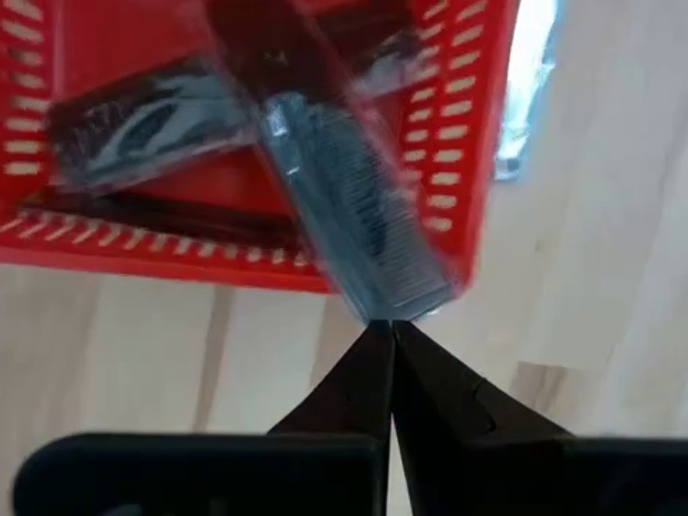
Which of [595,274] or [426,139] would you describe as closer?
[426,139]

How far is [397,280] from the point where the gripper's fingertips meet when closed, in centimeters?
2.3

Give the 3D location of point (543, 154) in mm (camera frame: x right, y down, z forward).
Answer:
(81, -42, 187)

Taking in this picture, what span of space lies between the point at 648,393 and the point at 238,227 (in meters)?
0.202

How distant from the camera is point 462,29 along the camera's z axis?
139 millimetres

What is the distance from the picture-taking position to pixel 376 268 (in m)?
0.128

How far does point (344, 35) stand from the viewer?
153mm

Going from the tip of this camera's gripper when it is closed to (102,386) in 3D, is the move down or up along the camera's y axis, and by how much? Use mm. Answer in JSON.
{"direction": "down", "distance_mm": 32}

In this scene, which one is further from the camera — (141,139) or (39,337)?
(39,337)

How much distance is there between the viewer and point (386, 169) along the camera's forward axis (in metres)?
0.133

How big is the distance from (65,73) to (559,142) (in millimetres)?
186

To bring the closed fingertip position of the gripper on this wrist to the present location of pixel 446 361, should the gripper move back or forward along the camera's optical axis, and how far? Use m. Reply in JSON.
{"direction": "back", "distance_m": 0.029}

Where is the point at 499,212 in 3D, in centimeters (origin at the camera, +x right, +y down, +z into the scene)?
(6.4, -1.8, 18.9)

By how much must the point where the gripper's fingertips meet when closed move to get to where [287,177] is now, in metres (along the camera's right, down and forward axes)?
(-0.028, -0.042, 0.025)

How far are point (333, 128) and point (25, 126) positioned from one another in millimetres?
98

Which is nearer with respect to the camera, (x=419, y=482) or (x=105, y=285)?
(x=419, y=482)

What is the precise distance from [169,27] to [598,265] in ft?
0.636

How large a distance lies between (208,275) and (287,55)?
0.231ft

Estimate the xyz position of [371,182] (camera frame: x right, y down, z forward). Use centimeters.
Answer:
(0.8, -2.1, 13.2)

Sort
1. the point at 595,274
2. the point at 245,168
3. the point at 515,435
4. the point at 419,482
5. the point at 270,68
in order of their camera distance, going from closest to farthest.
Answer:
the point at 515,435 < the point at 419,482 < the point at 270,68 < the point at 245,168 < the point at 595,274

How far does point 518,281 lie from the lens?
0.644 feet

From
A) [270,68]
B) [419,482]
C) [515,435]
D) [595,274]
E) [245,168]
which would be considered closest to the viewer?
[515,435]

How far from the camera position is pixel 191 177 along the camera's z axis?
16.9 centimetres

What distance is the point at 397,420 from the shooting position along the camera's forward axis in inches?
3.51

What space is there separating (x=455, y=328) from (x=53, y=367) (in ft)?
0.531

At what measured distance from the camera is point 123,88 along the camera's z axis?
150 millimetres

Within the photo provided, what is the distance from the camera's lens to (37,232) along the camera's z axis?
5.00 inches
